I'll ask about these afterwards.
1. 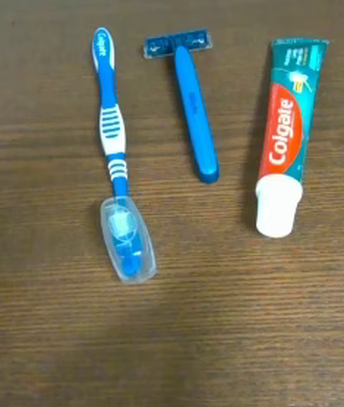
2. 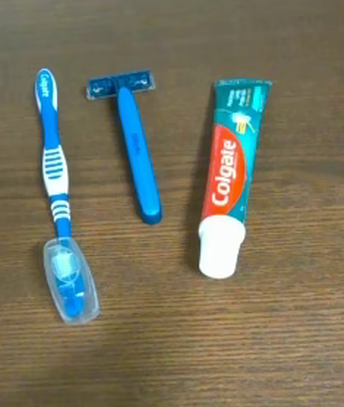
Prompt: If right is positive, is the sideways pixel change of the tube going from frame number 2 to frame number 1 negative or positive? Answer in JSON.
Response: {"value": "positive"}

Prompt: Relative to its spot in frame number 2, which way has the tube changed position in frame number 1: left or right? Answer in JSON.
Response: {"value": "right"}

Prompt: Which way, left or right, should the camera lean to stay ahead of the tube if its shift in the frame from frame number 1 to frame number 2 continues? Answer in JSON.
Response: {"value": "left"}

